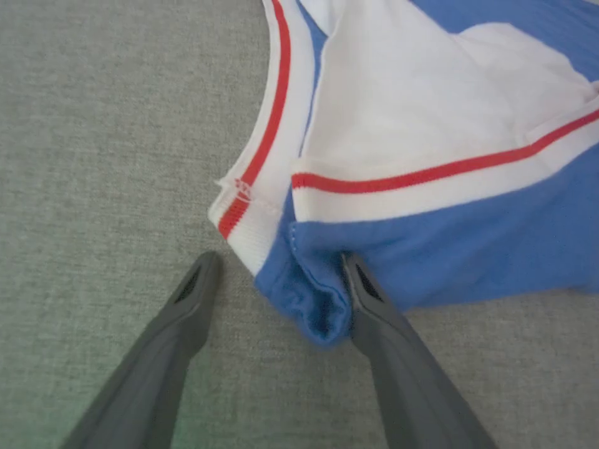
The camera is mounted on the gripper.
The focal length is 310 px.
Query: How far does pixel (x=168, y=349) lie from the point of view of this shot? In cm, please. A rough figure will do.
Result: 7 centimeters
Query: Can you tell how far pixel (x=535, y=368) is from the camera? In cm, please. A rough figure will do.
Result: 11 centimeters
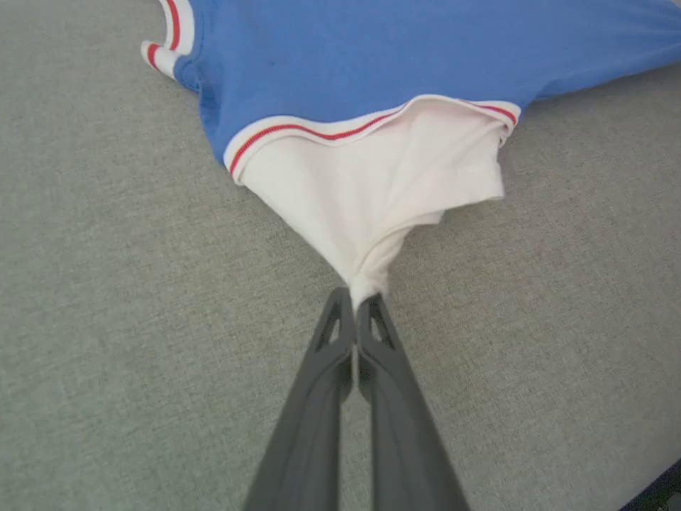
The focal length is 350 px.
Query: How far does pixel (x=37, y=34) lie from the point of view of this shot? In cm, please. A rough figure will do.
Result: 25 centimeters
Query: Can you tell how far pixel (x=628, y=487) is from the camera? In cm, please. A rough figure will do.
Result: 15 centimeters
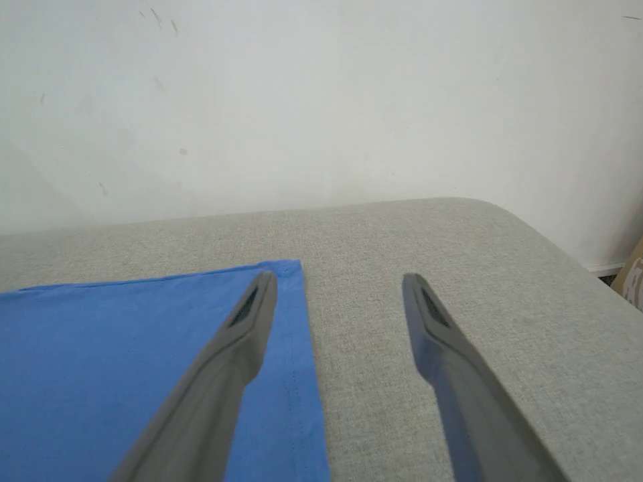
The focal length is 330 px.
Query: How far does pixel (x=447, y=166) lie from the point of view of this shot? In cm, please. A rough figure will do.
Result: 55 centimeters
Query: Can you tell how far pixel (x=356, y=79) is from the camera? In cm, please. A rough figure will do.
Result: 47 centimeters
